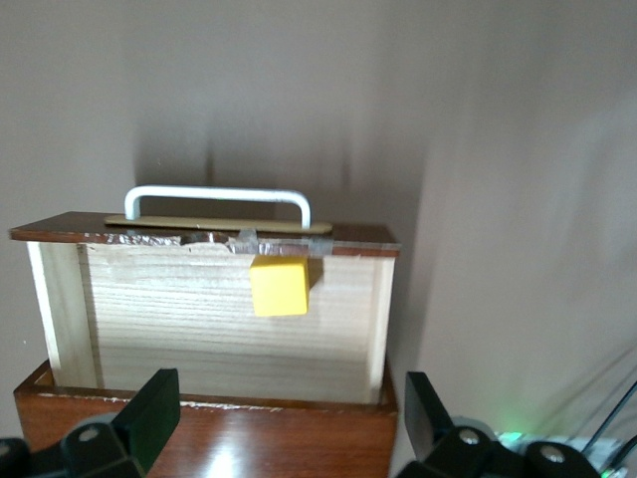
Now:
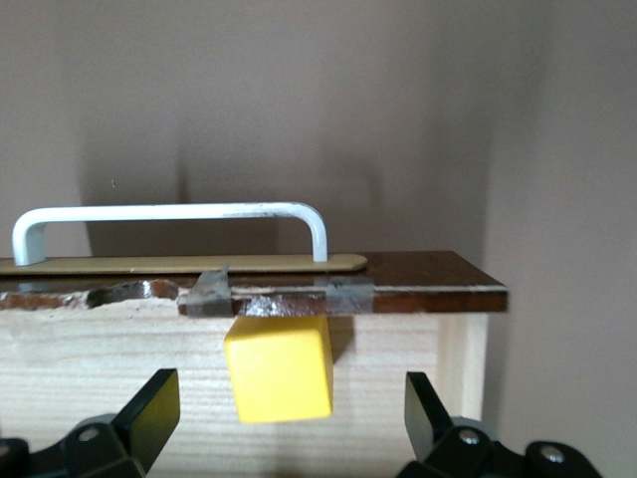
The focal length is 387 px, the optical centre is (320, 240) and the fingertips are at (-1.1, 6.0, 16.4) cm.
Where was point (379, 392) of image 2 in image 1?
[336, 308]
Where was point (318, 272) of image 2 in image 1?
[304, 233]
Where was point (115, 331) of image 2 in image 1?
[174, 262]
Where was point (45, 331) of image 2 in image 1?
[129, 260]
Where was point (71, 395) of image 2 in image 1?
[143, 302]
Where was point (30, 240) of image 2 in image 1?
[135, 204]
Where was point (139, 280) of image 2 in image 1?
[204, 232]
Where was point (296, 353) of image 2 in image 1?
[290, 276]
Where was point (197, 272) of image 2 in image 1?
[237, 229]
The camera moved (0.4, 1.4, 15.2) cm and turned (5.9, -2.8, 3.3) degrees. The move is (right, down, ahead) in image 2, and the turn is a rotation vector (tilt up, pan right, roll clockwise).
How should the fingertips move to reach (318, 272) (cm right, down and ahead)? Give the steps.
Match in image 1: (304, 233)
Lens distortion: small
Corrected for the turn = (304, 233) rotated by (-5.9, 2.8, -3.3) degrees = (324, 273)
Parallax in x = 324 − 318 = 6 px, too small to triangulate
Estimated depth ≈ 19.1 cm
Right of the camera = (x − centre x) × depth ÷ focal length = (318 − 320) × 19.1 ÷ 387 = -0.1 cm
Down from the camera = (y − centre y) × depth ÷ focal length = (272 − 240) × 19.1 ÷ 387 = 1.6 cm
From the fingertips = (right, down, depth) − fingertips = (-0.1, 1.6, 19.1) − (-1.1, 6.0, 16.4) = (1.0, -4.4, 2.7) cm
Would closing now pinch that exact spot? no
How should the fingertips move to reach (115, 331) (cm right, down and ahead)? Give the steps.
Match in image 1: (174, 262)
Lens distortion: small
Corrected for the turn = (174, 262) rotated by (-5.9, 2.8, -3.3) degrees = (196, 309)
Parallax in x = 196 − 115 = 81 px
Pixels from centre = 196 − 320 = -124 px
Depth = (focal length × move right − pixels from centre × move ahead) ÷ parallax = (387 × 0.4 − (-124) × 15.2) ÷ 81 = (154.8 − (-1884.8)) ÷ 81 = 2039.6 ÷ 81 = 25.2 cm
Right of the camera ≈ -13.5 cm
Down from the camera ≈ 6.0 cm
From the fingertips = (right, down, depth) − fingertips = (-13.5, 6.0, 25.2) − (-1.1, 6.0, 16.4) = (-12.4, 0.0, 8.8) cm
Would closing now pinch that exact spot? no
